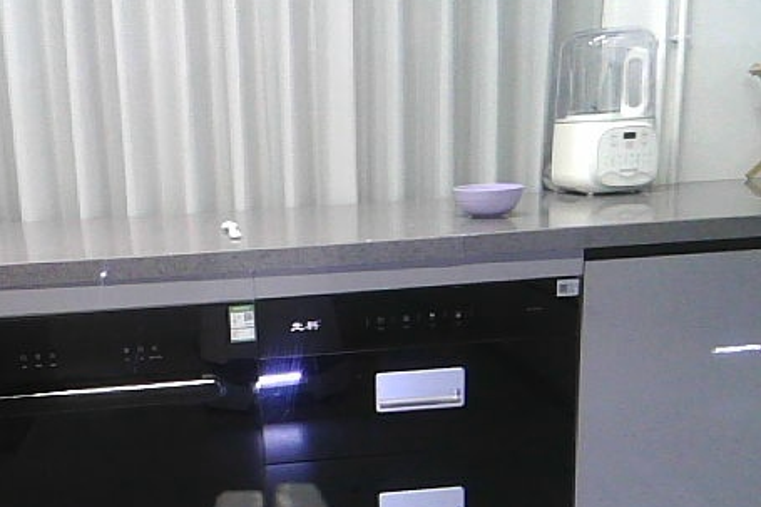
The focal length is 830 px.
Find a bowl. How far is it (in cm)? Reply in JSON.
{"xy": [479, 198], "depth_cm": 157.9}
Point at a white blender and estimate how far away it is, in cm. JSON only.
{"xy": [606, 72], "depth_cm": 188.2}
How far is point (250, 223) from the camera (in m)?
1.739
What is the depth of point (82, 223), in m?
1.887
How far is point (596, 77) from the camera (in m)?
1.903
